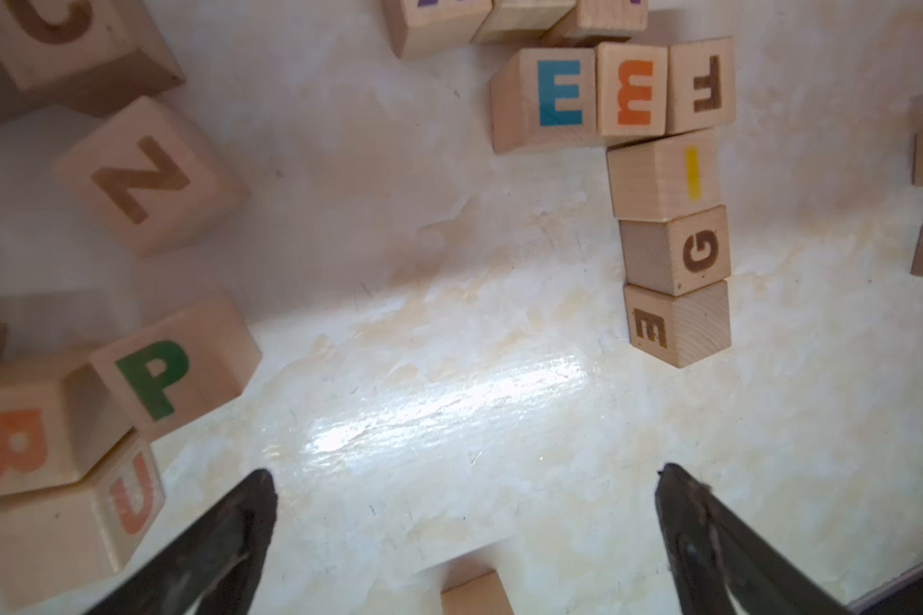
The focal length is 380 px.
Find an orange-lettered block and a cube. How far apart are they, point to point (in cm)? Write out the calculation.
Orange-lettered block: pixel (59, 538), depth ≈ 10.9 cm
Cube: pixel (175, 369), depth ≈ 11.1 cm
Gap across the image ≈ 5.6 cm
Depth gap = 11.1 − 10.9 = 0.2 cm
Straight-line distance = √(gap across the image² + depth gap²) = √(5.6² + 0.2²) = 5.6 cm
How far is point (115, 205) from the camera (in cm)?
10.2
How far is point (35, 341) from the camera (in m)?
0.125
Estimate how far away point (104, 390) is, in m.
0.121
